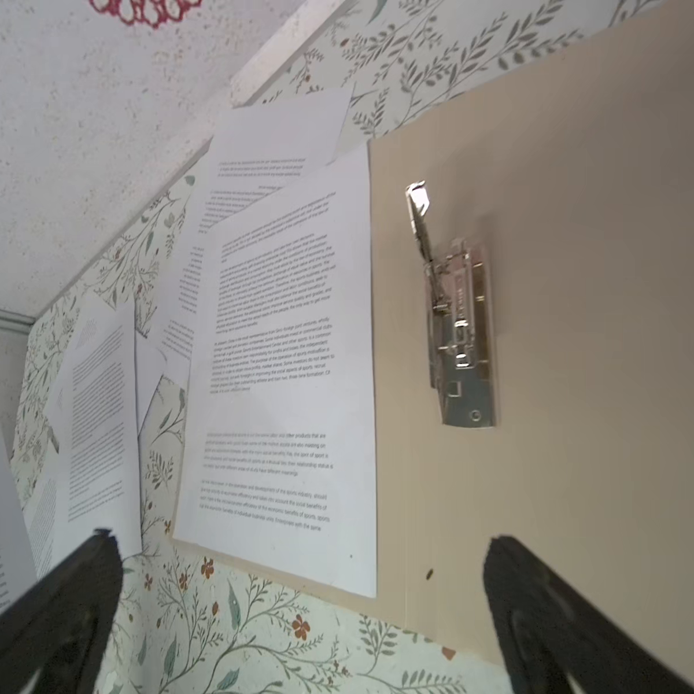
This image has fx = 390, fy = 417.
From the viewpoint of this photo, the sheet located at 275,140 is 39.2 cm away.
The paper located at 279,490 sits 29.4 cm from the camera.
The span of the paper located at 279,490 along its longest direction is 29.7 cm.
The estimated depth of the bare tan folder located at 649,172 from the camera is 18.7 cm.
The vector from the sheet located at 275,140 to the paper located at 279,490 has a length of 31.0 cm.
